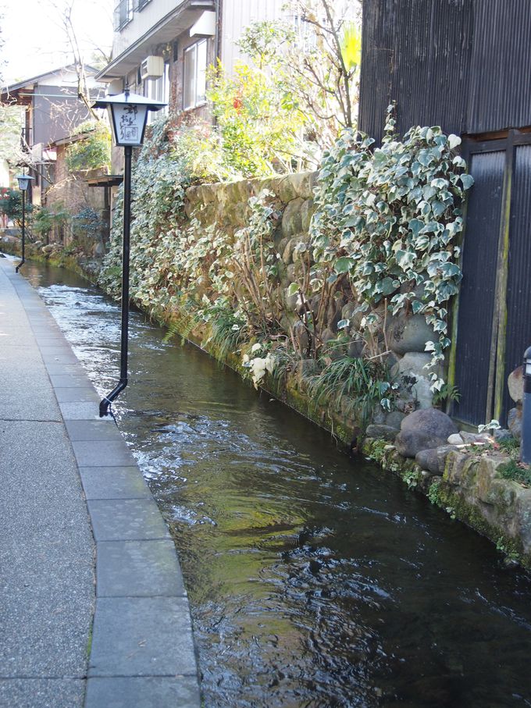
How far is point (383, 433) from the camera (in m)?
6.89
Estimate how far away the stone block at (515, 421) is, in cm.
567.2
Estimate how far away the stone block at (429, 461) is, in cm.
597.3
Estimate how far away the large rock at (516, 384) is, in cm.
566.4
